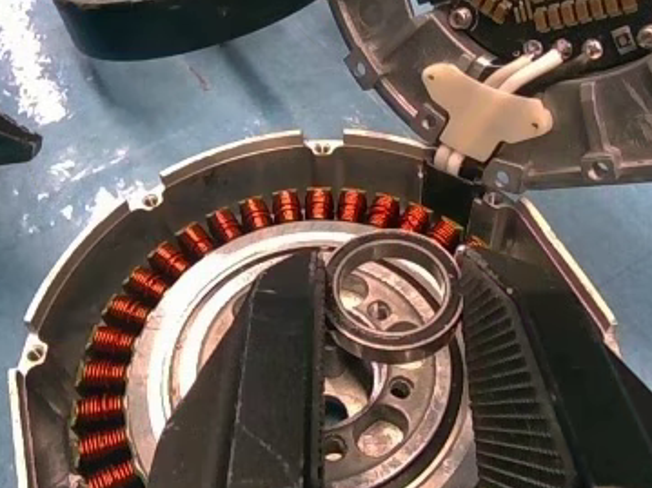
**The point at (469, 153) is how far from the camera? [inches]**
5.2 inches

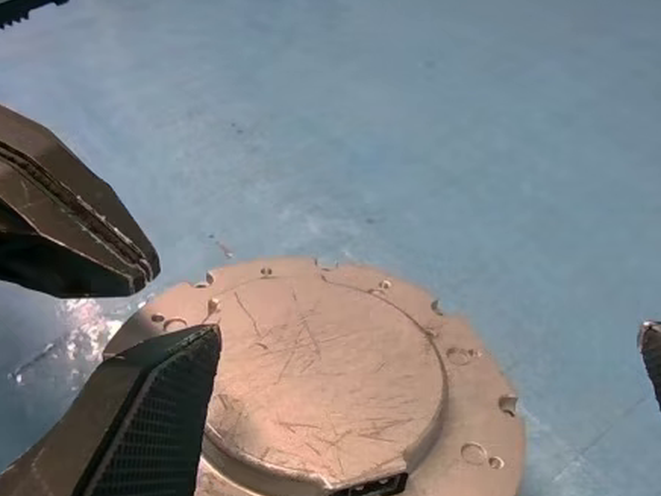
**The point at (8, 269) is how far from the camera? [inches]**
4.8 inches

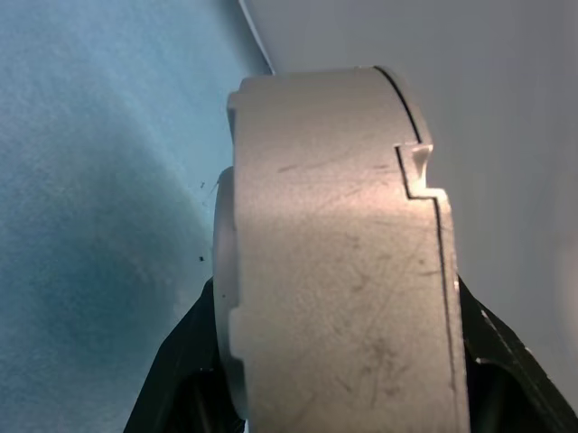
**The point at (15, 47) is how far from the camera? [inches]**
6.3 inches

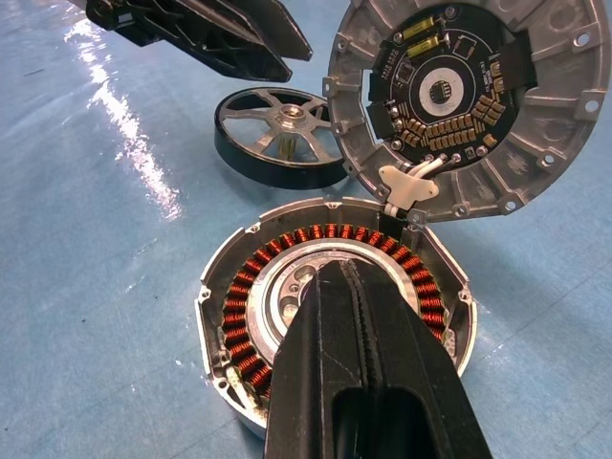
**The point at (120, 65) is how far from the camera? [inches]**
14.4 inches

